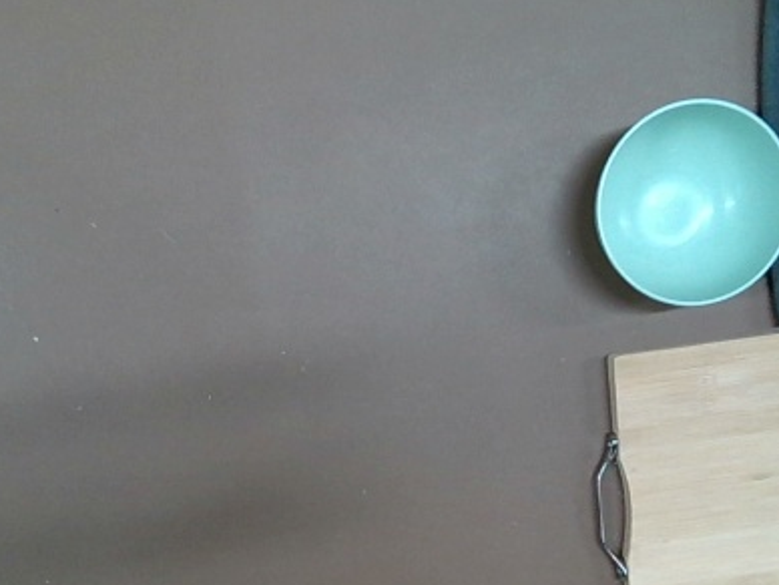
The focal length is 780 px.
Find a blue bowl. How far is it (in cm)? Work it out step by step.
Location: (693, 210)
Opposite edges: (696, 99), (696, 304)
Size in pixels = 304 - 99 = 205 px
Physical size: about 13.4 cm
Distance = focal length * physical size / size in pixels = 780 * 13.4 / 205 = 51.0 cm
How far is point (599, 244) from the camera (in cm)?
56.9
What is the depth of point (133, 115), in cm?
55.0
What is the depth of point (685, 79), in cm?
55.0
